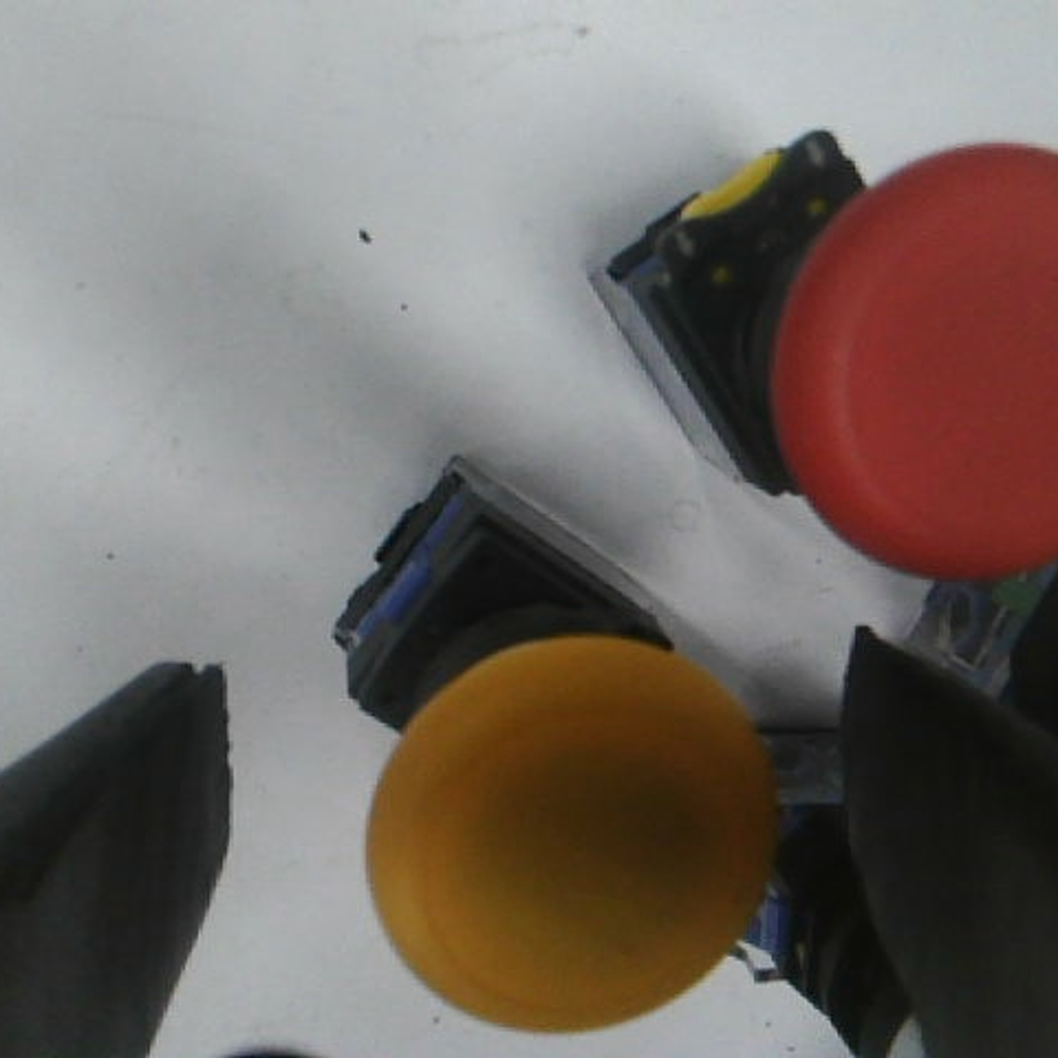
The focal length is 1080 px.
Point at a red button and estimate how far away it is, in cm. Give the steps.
Position in the image: (981, 351)
Edge pixels: (910, 570), (1049, 152)
Apparent size = √((1049 - 910)² + (570 - 152)²) = 441 px
True size ≈ 3.8 cm
Distance = focal length × true size / apparent size = 1080 × 3.8 / 441 = 9.3 cm
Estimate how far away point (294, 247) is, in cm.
15.4
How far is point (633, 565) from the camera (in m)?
0.17
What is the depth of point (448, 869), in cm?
9.6
